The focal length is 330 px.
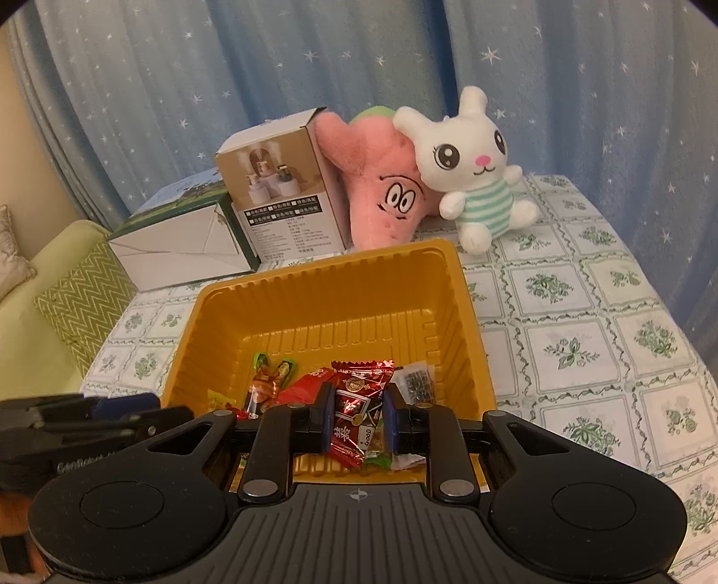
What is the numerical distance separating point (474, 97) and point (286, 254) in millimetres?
334

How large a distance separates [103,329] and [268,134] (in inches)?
39.71

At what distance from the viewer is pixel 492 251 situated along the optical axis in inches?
14.95

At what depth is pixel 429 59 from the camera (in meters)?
0.41

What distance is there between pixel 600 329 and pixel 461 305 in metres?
0.16

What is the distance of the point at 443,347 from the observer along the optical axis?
0.29 metres

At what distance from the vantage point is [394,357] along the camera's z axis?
306 millimetres

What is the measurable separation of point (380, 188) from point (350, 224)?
8.3 centimetres

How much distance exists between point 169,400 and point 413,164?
0.37 metres

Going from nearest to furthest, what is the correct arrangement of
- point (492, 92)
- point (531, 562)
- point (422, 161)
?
point (531, 562) → point (422, 161) → point (492, 92)

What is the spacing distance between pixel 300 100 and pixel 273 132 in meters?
0.32

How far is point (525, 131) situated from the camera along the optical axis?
1.474ft

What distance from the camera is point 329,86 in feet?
1.83

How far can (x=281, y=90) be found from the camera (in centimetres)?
58.0

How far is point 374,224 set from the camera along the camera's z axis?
0.38 metres

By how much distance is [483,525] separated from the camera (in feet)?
0.15

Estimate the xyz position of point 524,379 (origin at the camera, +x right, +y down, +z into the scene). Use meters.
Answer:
(0.142, 0.059, 0.259)

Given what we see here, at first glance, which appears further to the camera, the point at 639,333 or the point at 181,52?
the point at 181,52

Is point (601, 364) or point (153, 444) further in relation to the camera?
point (601, 364)

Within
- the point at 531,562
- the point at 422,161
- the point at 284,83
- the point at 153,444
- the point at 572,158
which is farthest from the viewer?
the point at 284,83

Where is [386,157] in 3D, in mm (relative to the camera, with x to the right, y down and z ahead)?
(34, -185, 376)

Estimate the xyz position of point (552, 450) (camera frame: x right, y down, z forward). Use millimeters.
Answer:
(48, 34, 68)

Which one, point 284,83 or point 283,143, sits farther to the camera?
point 284,83
